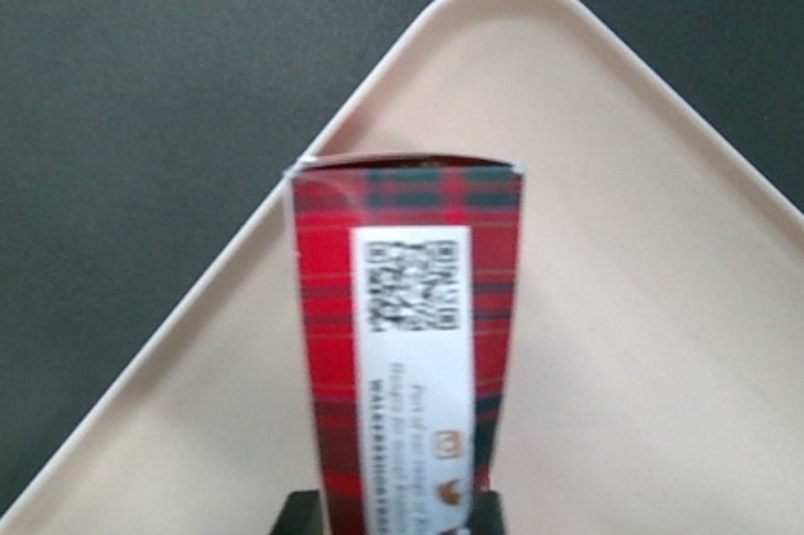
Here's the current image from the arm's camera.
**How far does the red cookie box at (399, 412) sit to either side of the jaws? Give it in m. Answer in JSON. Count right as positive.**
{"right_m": 0.005}

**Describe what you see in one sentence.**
A red tartan box with a white label and a QR code is held upright over a pale tray on a dark surface.

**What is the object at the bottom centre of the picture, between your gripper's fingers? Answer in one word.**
Box

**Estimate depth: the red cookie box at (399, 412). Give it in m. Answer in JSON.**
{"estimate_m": 0.118}

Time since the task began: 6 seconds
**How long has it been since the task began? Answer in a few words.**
6 seconds

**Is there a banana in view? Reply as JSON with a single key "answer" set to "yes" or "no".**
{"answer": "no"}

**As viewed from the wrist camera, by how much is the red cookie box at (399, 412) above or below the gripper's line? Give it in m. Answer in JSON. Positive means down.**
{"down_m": -0.039}

